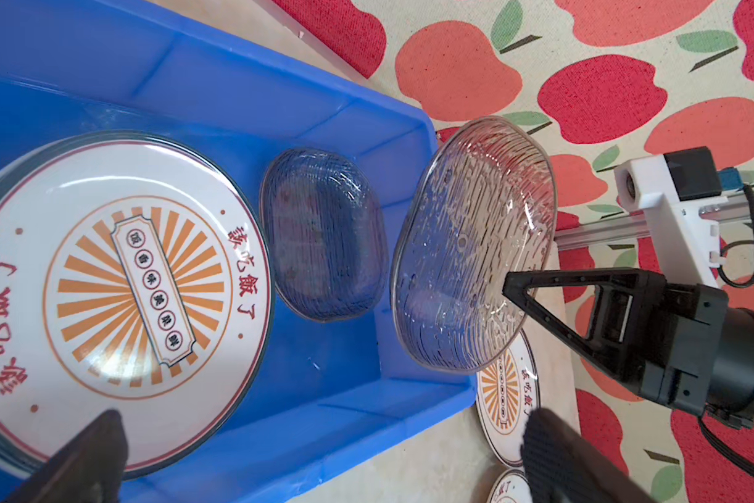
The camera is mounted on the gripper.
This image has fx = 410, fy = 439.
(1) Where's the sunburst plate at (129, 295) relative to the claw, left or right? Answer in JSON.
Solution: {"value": "left"}
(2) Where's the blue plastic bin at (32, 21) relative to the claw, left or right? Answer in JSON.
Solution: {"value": "left"}
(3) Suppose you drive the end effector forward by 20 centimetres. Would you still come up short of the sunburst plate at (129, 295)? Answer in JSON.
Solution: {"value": false}
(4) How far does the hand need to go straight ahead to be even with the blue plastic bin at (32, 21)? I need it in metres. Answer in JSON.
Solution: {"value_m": 0.160}
